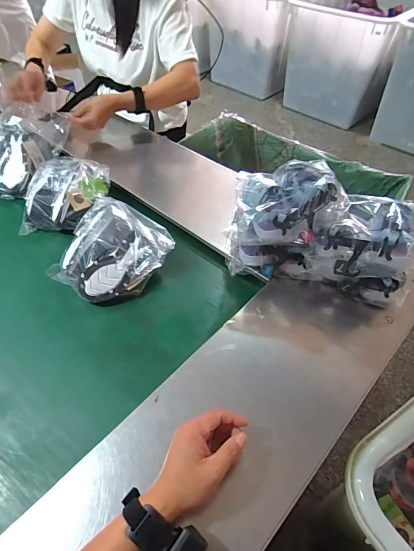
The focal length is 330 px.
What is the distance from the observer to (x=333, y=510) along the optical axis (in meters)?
0.708

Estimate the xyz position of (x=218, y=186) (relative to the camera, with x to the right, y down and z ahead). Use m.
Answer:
(0.038, -0.309, 1.201)

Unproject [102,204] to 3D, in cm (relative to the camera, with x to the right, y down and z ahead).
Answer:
(-22.3, -15.0, 71.6)

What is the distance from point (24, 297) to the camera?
0.648 meters

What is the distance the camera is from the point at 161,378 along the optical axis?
54.9 centimetres

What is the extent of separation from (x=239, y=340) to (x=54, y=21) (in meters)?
1.174

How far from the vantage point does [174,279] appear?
695 millimetres

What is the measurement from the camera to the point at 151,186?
1296 mm

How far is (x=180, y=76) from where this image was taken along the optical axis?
1.000 m

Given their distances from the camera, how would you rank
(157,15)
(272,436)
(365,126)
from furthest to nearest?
(365,126)
(157,15)
(272,436)

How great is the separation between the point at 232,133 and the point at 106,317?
0.952m

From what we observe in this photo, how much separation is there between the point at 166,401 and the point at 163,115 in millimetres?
1011

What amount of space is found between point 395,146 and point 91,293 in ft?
7.790

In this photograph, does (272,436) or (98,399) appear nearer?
(272,436)

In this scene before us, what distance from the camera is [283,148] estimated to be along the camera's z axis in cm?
120.8

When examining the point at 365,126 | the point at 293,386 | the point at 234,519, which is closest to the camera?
the point at 234,519

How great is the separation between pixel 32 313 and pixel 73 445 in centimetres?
27.3

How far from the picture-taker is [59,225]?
2.492ft

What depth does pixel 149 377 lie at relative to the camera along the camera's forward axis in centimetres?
55.0

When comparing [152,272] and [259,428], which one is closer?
[259,428]

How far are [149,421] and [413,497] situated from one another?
57.9 cm

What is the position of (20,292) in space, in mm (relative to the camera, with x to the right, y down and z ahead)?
(-379, 36, 657)

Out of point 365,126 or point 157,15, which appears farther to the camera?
point 365,126
